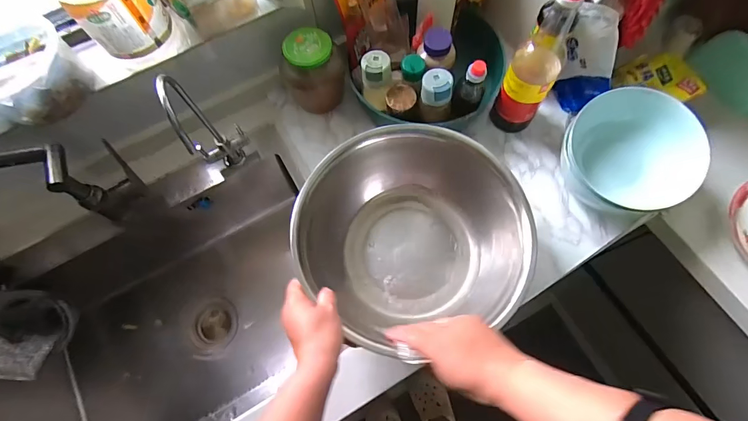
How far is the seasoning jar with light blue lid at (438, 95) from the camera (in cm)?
61.1
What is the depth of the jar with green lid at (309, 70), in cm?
68.1
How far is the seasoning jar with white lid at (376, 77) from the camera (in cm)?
65.5
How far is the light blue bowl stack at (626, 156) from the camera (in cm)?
61.0
